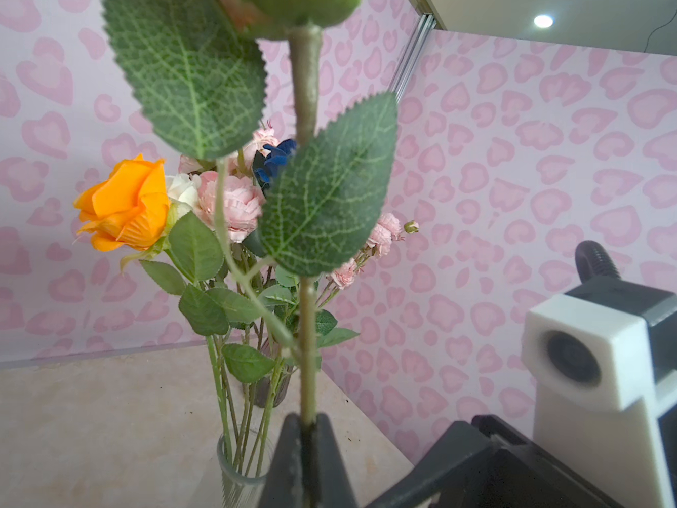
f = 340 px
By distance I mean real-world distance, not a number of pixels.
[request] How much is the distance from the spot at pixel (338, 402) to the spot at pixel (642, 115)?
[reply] 0.856 m.
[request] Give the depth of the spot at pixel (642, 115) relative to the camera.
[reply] 0.706 m.
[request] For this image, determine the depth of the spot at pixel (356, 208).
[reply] 0.079 m.
